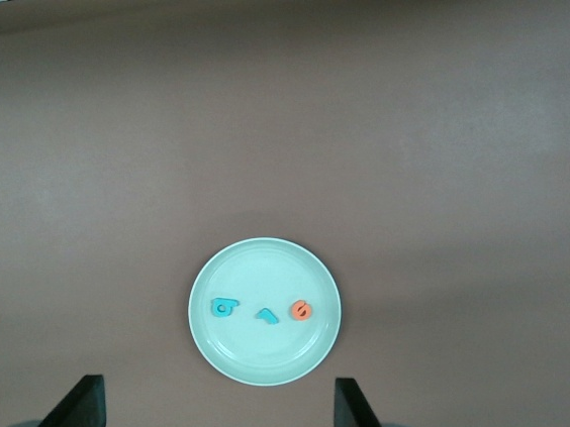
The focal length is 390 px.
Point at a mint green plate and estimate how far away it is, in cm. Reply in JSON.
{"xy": [268, 273], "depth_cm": 52.8}
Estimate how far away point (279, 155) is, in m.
0.519
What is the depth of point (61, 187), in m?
0.530
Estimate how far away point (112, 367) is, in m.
0.550
